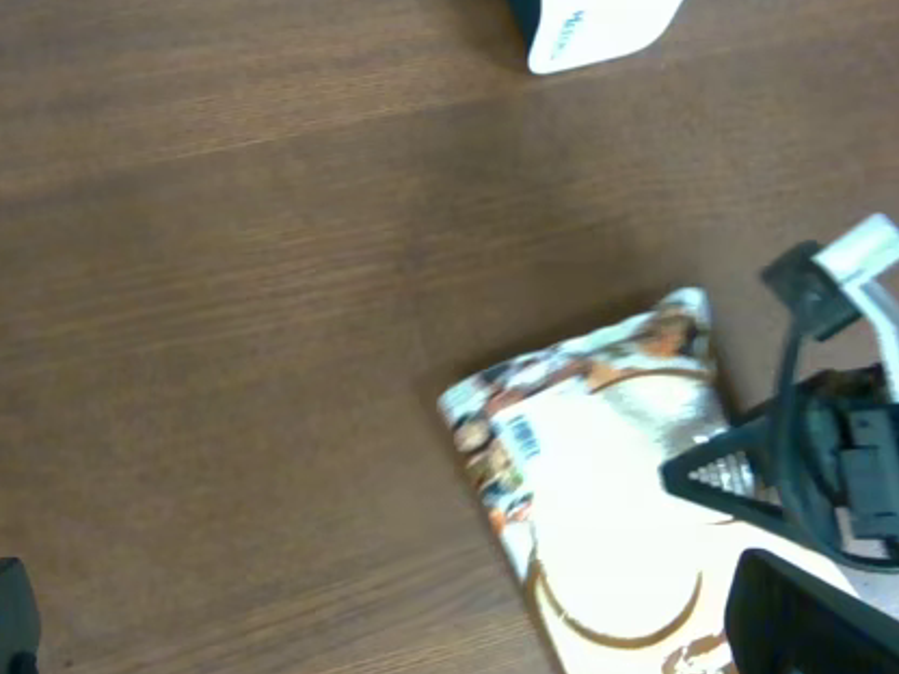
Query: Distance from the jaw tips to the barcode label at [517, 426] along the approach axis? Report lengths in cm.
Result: 25 centimeters
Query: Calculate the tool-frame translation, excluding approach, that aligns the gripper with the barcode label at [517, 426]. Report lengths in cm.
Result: Right 7 centimeters and down 13 centimeters
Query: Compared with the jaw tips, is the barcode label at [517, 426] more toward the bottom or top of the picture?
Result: Top
